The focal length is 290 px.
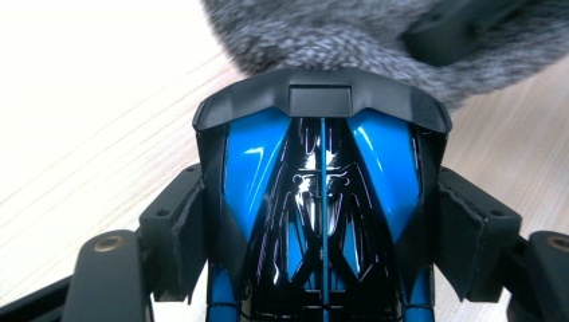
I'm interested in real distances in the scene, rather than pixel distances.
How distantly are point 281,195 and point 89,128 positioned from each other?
155 mm

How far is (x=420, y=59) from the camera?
105 millimetres

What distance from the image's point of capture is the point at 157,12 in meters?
0.217

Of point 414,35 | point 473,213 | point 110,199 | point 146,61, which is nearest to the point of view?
point 473,213

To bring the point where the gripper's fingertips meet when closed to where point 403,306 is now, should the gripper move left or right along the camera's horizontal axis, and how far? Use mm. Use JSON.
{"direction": "right", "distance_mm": 21}

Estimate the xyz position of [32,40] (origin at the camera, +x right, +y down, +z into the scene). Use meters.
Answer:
(-0.171, -0.082, 0.196)

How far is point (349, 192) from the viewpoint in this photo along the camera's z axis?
7.6 centimetres

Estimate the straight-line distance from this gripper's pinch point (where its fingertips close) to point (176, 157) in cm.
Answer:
9.4

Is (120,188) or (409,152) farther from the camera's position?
(120,188)

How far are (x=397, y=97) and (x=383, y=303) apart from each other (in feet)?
0.175

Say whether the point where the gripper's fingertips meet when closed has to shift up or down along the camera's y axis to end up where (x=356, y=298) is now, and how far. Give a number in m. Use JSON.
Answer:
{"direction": "down", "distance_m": 0.028}

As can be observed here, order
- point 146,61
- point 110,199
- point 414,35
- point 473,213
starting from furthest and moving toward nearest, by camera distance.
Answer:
point 146,61, point 110,199, point 414,35, point 473,213

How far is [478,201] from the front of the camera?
0.065 m

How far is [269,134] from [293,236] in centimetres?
2.7

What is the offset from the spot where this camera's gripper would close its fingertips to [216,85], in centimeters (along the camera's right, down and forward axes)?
(-5.5, -5.9, 8.2)

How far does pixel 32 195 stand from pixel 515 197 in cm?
28.1

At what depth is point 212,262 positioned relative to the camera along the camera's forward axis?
0.076 meters

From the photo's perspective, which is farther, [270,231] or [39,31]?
[39,31]

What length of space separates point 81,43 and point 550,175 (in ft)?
1.072

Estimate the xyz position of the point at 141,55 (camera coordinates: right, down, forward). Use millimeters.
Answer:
(-99, -73, 200)

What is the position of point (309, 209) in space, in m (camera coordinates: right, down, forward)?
(0.006, 0.013, 0.076)

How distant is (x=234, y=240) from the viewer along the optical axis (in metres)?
0.074

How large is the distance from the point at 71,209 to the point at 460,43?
0.194 meters

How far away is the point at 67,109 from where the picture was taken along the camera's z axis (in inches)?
7.02

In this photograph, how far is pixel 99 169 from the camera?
0.165 m

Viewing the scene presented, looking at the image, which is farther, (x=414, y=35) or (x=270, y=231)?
(x=414, y=35)

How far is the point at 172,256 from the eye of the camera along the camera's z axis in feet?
0.200
